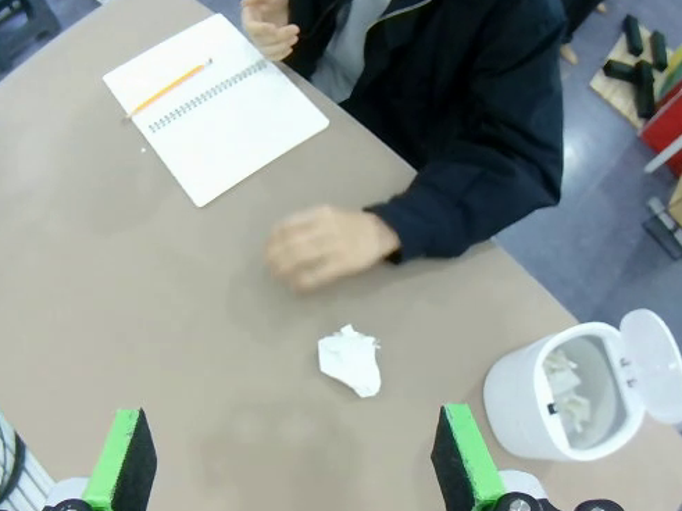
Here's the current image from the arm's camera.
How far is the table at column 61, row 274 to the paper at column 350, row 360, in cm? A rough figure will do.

37 centimetres

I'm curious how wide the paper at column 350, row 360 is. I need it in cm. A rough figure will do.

7 centimetres

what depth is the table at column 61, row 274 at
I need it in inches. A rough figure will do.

22 inches

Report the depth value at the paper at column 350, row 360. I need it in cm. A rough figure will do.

57 centimetres

